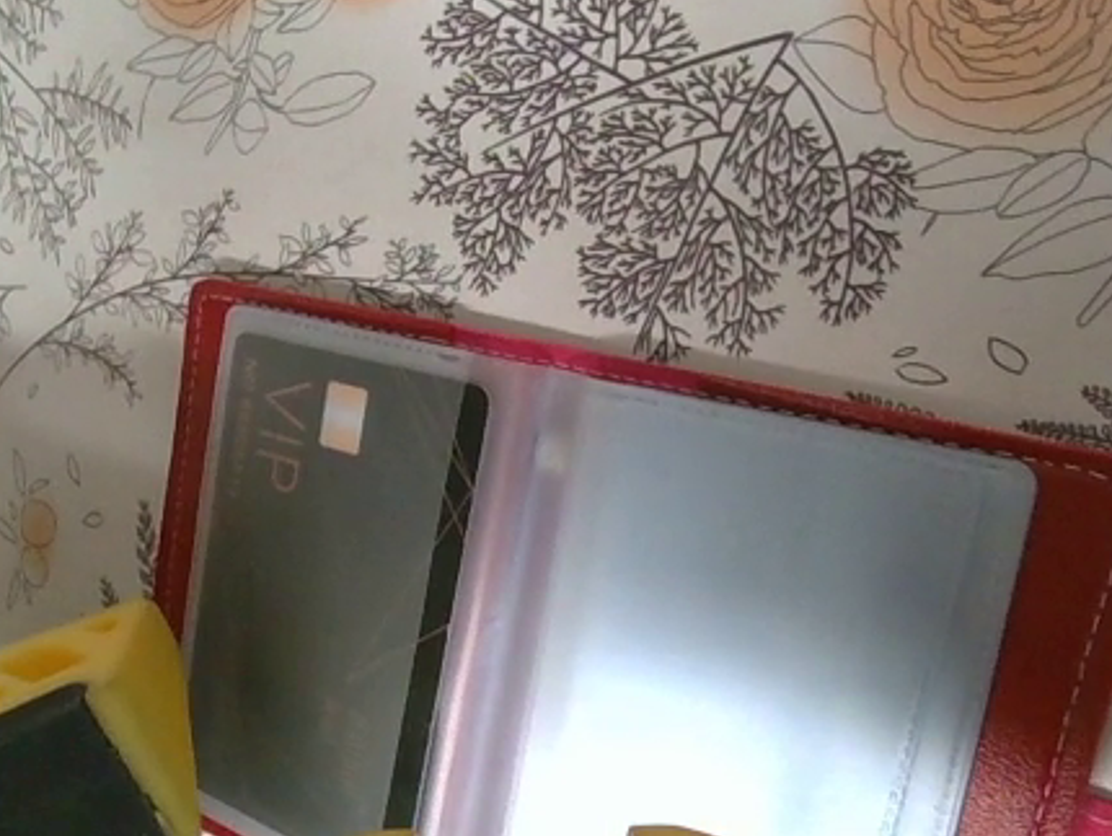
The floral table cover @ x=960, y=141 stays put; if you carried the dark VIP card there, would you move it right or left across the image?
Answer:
Right.
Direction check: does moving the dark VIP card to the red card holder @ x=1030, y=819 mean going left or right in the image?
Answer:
Right.
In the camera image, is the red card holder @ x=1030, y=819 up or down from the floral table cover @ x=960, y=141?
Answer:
Down.
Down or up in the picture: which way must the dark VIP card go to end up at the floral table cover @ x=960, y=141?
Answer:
Up.
